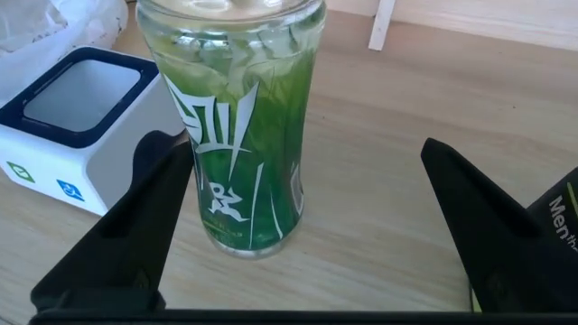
I want to know how far the scanner at (77,126) is from the camera. 19.0 centimetres.
Between the spot at pixel (234,199) and the bottle at (245,134), which is further from where the shot was taken? The spot at pixel (234,199).
How far into the scene is the spot at pixel (181,134), counting from the camera? 25.9 centimetres.
Please tell me the depth of the spot at pixel (407,107) as seen from the camera. 31.5 centimetres.
Of the spot at pixel (537,52) and the spot at pixel (24,73), which sits deeper in the scene? The spot at pixel (537,52).
I need to know which is nearer the camera, the spot at pixel (290,165) or the spot at pixel (281,83). The spot at pixel (281,83).
